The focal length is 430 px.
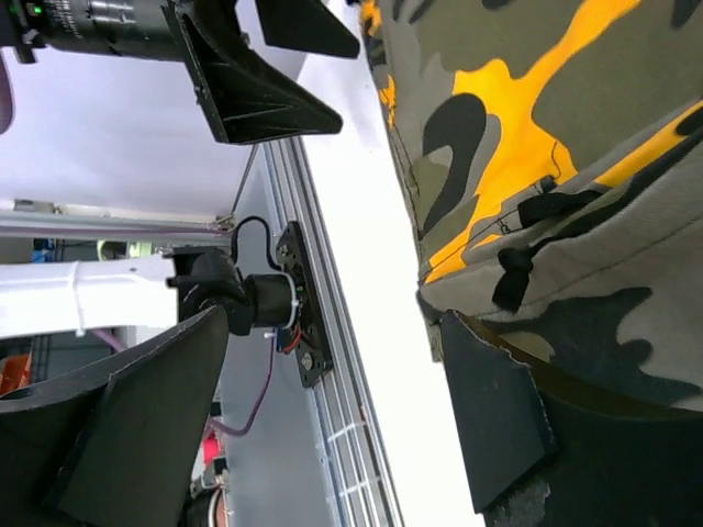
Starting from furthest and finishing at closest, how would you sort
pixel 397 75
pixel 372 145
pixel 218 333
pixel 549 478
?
1. pixel 372 145
2. pixel 397 75
3. pixel 218 333
4. pixel 549 478

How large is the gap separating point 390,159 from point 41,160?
1.817 feet

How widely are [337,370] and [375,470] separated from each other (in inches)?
4.09

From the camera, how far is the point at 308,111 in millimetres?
279

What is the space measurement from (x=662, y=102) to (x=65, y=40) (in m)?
0.340

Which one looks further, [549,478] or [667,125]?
[667,125]

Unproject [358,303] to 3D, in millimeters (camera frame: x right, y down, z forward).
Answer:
(6, 31, 403)

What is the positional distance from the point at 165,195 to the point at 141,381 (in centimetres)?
73.7

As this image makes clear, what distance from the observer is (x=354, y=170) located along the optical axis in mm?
416

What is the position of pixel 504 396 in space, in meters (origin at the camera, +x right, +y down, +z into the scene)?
(0.032, 0.026, 0.089)

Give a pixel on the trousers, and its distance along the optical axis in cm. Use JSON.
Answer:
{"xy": [527, 143], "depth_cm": 21.3}

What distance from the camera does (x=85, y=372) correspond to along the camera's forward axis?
8.7cm

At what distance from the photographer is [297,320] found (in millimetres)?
494

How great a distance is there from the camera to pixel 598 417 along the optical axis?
2.23 inches

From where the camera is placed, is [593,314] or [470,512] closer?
[593,314]

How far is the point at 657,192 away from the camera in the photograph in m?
0.142

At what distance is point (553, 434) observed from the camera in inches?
2.65

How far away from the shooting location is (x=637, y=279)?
16.4 centimetres
